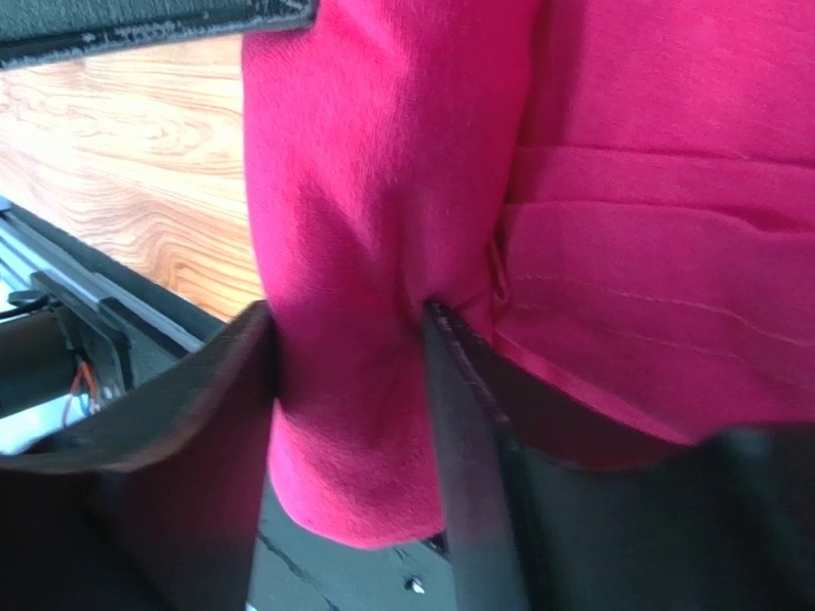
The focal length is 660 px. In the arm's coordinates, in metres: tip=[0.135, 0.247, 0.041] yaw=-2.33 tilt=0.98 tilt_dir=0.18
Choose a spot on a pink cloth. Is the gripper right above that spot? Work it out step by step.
Pink cloth: pixel (637, 112)
Where the gripper would land: (445, 280)
Offset right in the image ≈ 0.045 m
Offset up in the image ≈ 0.048 m
Image right, in the arm's axes = (cos(yaw), sin(yaw)) = (cos(-2.33), sin(-2.33)) = (-0.688, -0.725)
Image up, in the arm's axes = (-sin(yaw), cos(yaw)) = (0.725, -0.688)
Move = offset right × image right + offset up × image up = 0.045 × (-0.688, -0.725) + 0.048 × (0.725, -0.688) = (0.004, -0.066) m
New position = tip + move = (0.135, 0.247) + (0.004, -0.066) = (0.139, 0.181) m
Length of the move = √(0.004² + (-0.066)²) = 0.066 m
Lined up (within 0.02 m)? 0.066 ≥ 0.02, so no
